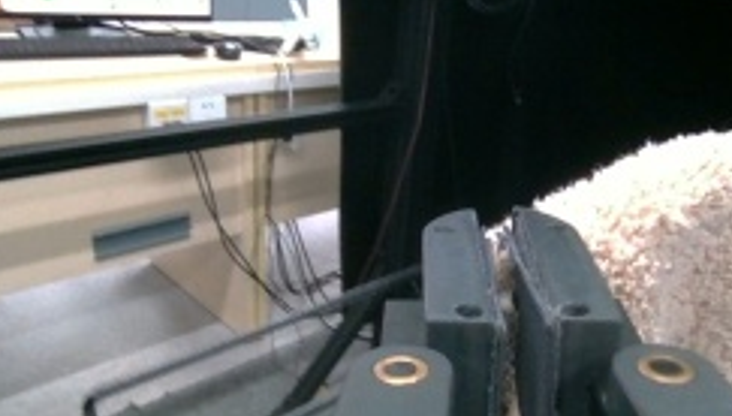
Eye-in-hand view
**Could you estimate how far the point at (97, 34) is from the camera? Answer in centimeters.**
154

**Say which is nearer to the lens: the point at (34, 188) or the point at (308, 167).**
point at (34, 188)

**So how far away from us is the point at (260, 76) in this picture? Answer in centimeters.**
150

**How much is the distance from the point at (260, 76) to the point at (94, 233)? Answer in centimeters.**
48

